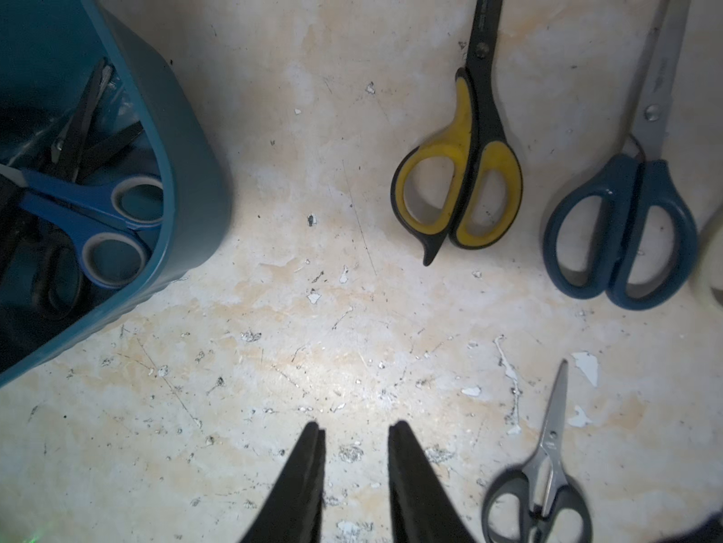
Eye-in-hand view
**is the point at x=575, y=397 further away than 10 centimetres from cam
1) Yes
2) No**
1

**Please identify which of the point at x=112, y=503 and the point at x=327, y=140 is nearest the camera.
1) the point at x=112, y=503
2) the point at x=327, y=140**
2

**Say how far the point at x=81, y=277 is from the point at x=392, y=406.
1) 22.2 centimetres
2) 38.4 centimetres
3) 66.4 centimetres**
1

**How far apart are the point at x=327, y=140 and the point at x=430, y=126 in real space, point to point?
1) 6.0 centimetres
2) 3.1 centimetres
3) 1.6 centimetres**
1

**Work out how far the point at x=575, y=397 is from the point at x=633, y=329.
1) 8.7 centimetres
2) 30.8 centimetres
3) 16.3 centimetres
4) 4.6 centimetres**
4

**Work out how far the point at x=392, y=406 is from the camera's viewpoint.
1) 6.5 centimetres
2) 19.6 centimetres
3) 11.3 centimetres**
2

